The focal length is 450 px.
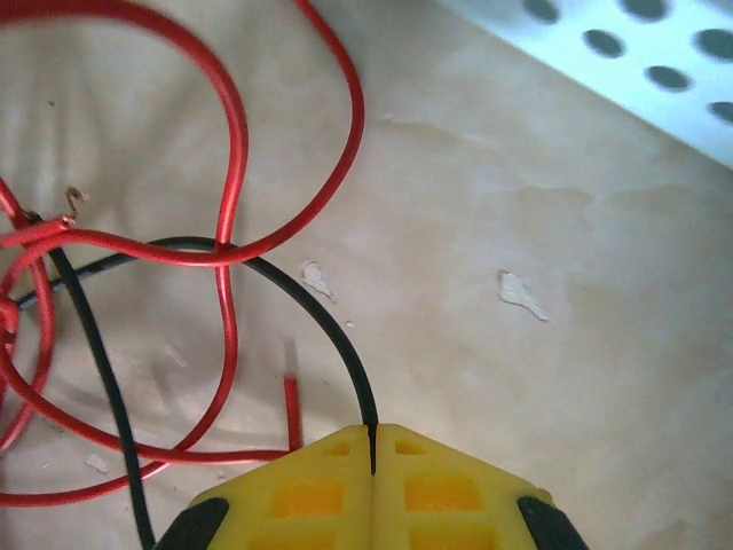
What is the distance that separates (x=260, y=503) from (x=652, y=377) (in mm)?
103

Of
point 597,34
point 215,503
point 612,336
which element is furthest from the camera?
point 612,336

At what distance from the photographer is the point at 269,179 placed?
12.0 centimetres

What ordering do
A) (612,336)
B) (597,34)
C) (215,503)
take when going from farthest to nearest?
(612,336)
(597,34)
(215,503)

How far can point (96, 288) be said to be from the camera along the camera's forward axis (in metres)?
0.124

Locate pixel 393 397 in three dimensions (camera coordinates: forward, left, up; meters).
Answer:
(0.120, -0.007, -0.031)

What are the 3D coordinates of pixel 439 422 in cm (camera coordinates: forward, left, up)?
(11.9, -1.9, -3.8)

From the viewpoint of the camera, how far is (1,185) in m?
0.116

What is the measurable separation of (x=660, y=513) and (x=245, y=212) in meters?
0.135

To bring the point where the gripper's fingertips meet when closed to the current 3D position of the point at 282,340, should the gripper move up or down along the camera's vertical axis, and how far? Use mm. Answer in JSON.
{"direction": "up", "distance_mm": 19}

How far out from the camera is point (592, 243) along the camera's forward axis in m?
0.115

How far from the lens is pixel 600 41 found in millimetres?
91

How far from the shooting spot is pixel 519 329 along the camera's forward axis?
11.7 centimetres

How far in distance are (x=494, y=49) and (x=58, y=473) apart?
0.545 ft

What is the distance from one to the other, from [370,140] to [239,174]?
35 mm

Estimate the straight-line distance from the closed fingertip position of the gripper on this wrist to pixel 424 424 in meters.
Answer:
0.030

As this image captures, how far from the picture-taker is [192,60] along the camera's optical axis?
0.119 m

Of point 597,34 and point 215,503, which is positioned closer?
point 215,503

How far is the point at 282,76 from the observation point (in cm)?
11.9

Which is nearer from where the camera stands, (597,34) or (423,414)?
(597,34)

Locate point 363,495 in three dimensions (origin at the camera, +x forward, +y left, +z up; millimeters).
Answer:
(65, 0, -31)

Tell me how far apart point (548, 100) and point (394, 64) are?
4.1cm

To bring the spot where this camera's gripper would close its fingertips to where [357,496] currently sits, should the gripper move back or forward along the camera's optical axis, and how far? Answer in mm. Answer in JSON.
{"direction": "back", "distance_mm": 29}

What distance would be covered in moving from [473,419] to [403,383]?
0.021m

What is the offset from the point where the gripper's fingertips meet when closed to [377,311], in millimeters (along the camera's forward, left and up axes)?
(26, -2, 27)

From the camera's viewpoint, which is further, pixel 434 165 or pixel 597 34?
pixel 434 165

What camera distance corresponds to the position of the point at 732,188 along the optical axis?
0.113m
